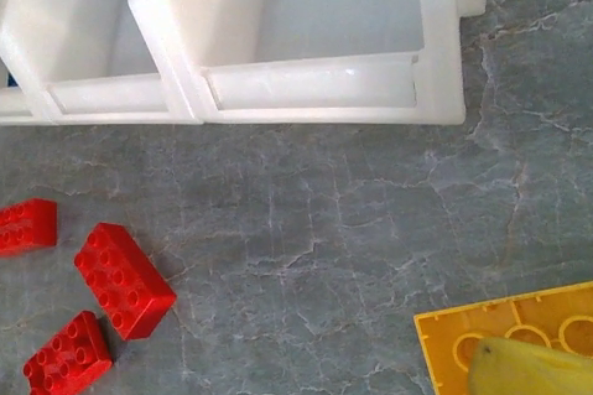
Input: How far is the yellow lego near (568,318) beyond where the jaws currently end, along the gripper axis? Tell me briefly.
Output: The yellow lego near (568,318) is 4.6 centimeters ahead.
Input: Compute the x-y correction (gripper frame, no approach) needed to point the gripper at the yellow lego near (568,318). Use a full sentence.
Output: It's 10.6 centimeters right and 3.2 centimeters down in the gripper's frame.
